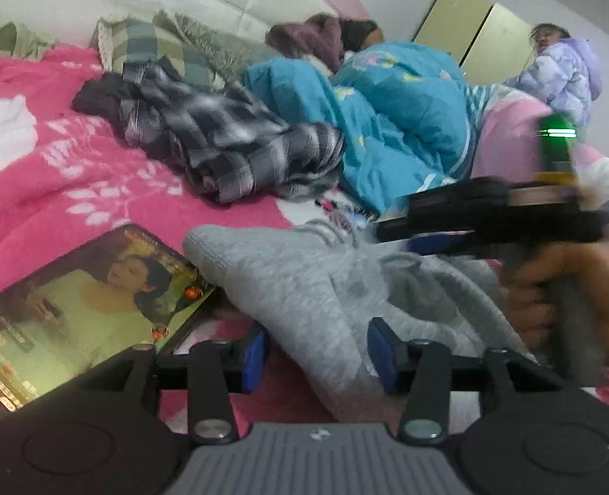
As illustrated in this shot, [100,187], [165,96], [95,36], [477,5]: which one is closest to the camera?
[100,187]

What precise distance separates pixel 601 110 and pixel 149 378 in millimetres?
2901

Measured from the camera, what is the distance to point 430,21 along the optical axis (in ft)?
6.04

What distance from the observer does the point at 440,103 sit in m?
0.68

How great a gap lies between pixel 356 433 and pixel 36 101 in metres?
0.41

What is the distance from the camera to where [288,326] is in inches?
5.48

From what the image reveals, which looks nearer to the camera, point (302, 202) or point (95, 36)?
point (302, 202)

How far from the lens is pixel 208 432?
6.0cm

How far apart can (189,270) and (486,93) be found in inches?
31.63

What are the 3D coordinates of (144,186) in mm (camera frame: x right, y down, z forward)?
(-129, -48, 263)

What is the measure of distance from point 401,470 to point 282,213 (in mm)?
324

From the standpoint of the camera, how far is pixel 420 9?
1755mm

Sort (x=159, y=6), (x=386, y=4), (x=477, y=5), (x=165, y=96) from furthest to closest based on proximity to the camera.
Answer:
(x=477, y=5)
(x=386, y=4)
(x=159, y=6)
(x=165, y=96)

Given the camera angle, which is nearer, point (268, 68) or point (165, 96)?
point (165, 96)

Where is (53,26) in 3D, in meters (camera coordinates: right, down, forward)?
(-0.455, -0.388, 0.419)

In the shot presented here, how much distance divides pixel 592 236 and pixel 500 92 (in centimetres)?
67.6

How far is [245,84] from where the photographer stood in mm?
619

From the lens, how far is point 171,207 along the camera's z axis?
259mm

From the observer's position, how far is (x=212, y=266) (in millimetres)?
172

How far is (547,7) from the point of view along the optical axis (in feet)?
5.68

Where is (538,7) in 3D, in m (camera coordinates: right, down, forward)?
(1.740, -1.804, 1.766)

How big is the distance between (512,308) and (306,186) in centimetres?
27.5

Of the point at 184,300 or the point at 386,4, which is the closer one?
the point at 184,300
